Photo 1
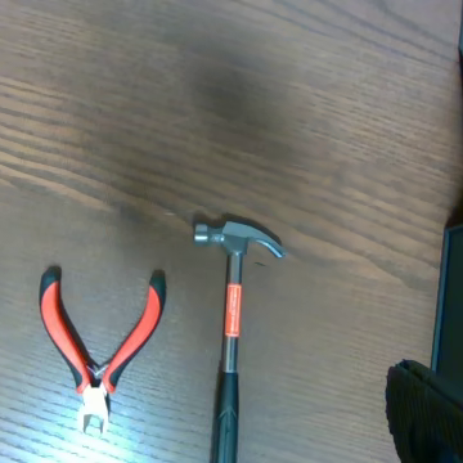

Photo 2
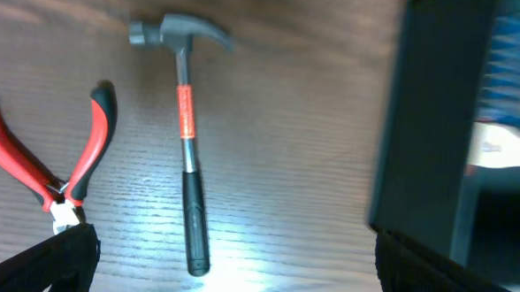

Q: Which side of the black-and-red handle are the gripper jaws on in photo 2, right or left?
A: Right.
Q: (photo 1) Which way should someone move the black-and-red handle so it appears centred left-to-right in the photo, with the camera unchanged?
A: Right.
